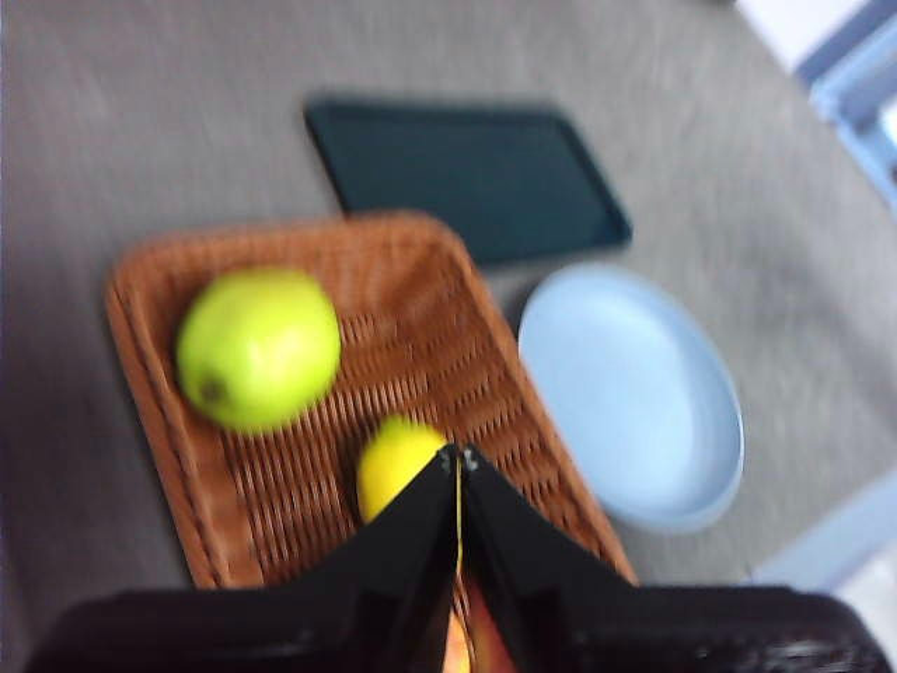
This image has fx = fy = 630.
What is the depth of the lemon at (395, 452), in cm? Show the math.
Physical span ≈ 4.7 cm
Opposite edges: (358, 492), (422, 424)
Span in pixels = √((422 − 358)² + (492 − 424)²) = 93 px
Depth = focal length × physical span / span in pixels = 630 × 4.7 / 93 = 31.8 cm
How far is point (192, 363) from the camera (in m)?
0.284
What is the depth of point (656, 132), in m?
0.701
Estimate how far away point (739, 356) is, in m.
0.584
